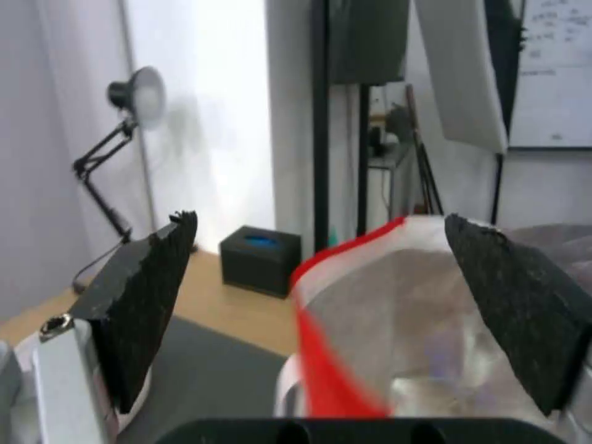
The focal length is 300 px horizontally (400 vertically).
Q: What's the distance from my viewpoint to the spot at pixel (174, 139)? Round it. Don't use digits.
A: forty inches
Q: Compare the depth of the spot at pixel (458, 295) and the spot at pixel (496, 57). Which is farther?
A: the spot at pixel (496, 57)
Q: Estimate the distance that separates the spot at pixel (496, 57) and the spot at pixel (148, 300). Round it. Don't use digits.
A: sixty-eight inches
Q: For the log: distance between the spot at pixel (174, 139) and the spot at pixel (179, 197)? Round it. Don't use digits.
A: six inches
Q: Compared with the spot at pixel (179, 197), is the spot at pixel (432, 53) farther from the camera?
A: yes
